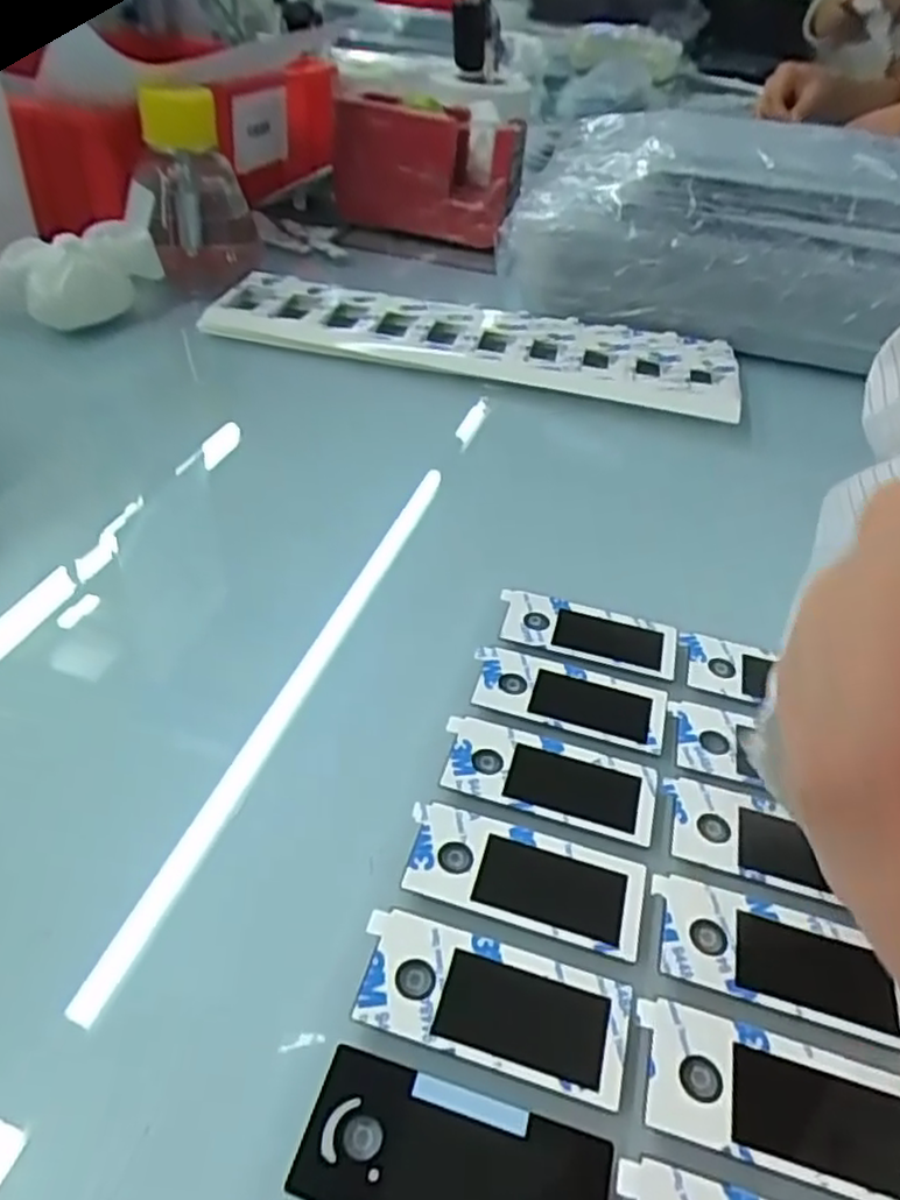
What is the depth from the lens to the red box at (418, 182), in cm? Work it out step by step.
Edges: (334, 154), (519, 188)
True size across the view ≈ 13.8 cm
Size in pixels = √((519 - 334)² + (188 - 154)²) = 188 px
Focal length ≈ 790 px
Distance = focal length × true size / size in pixels = 790 × 13.8 / 188 = 58.0 cm
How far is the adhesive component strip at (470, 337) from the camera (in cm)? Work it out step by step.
Edges: (220, 296), (740, 385)
True size across the view ≈ 29.5 cm
Size in pixels = √((740 - 220)² + (385 - 296)²) = 528 px
Distance = focal length × true size / size in pixels = 790 × 29.5 / 528 = 44.1 cm
